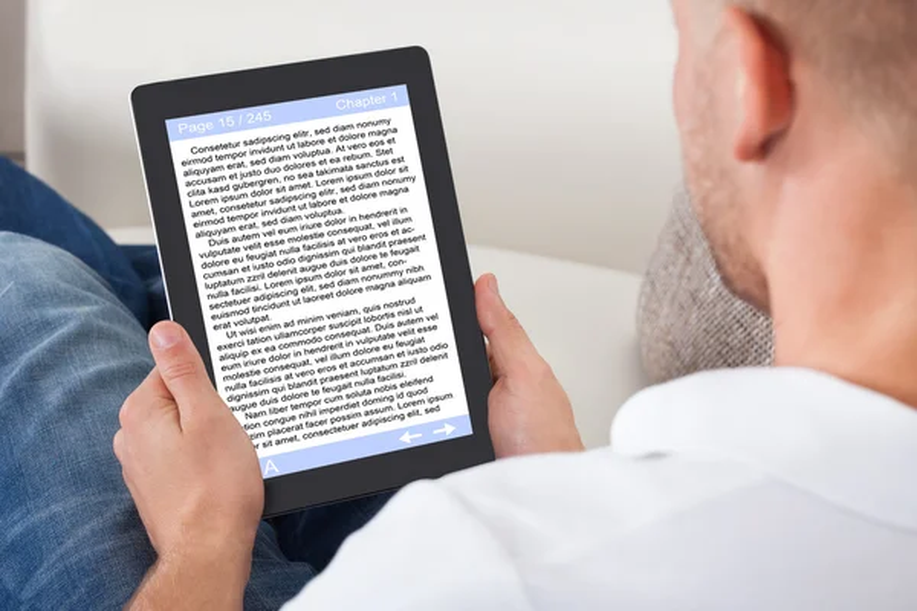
Q: I'd like to know how much farther the spot at (633,355) is than the spot at (392,349) from where the camera is. Answer in cm.
A: The distance from the camera to the spot at (633,355) exceeds that to the spot at (392,349) by 22.8 cm.
Q: I need to know: is the spot at (205,278) over 200 cm from the camera? Answer yes or no.
A: no
Q: How far away from the viewer does the tablet computer sit? Answer in cm.
A: From the lens, the tablet computer is about 84.5 cm away.
Q: Would you say the spot at (300,116) sits under 100 cm away from the camera? Answer yes or no.
A: yes
